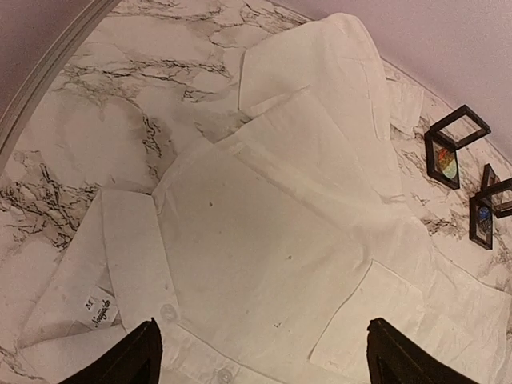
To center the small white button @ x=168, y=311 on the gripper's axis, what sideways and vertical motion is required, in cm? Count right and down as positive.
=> [-7.2, 7.0]
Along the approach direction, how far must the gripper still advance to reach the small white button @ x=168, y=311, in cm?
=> 7.0
